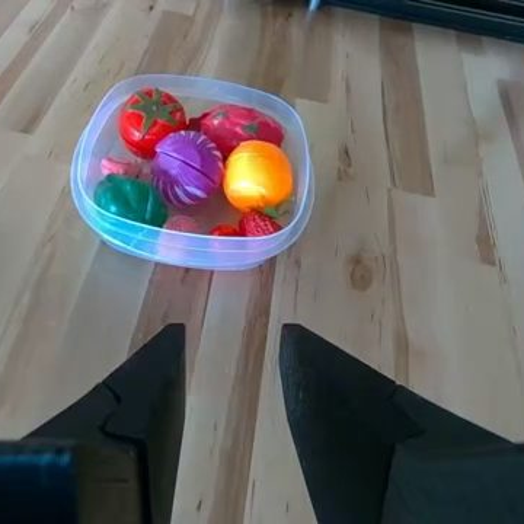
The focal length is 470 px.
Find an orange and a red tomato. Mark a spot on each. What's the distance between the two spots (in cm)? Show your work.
Orange: pixel (258, 169), depth ≈ 32.7 cm
Red tomato: pixel (152, 118), depth ≈ 35.2 cm
Offset in the image plane ≈ 8.8 cm
Depth offset = 35.2 - 32.7 = 2.5 cm
Total distance = √(offset in the image plane² + depth offset²) = √(8.8² + 2.5²) = 9.1 cm
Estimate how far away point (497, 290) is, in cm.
34.9
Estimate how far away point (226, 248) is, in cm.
30.6
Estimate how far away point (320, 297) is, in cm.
33.3
